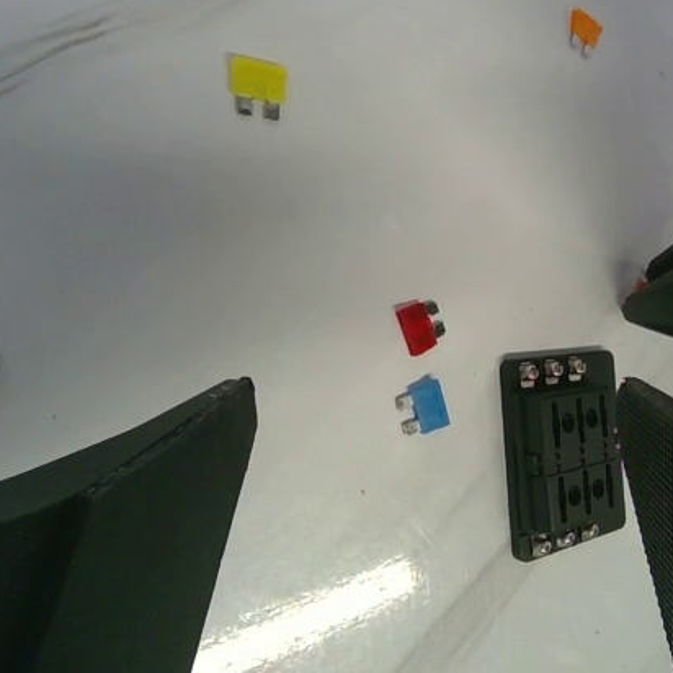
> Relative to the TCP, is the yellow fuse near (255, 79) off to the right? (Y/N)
N.
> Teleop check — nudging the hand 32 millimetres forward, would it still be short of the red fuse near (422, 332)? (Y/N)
Y.
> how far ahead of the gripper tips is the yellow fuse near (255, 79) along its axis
11.8 centimetres.
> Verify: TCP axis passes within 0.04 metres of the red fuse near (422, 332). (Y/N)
N.
